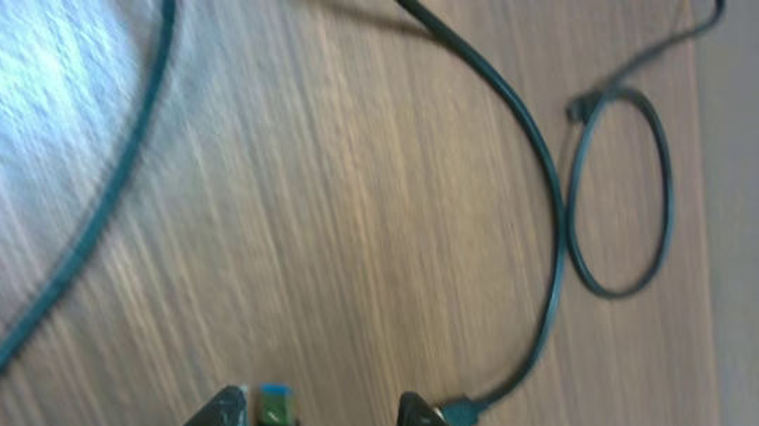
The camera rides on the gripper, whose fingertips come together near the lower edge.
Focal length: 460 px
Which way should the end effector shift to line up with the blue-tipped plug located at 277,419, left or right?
left
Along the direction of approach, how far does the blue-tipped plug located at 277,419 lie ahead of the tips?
approximately 48 mm
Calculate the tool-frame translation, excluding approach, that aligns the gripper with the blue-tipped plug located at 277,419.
17 mm left, 53 mm down
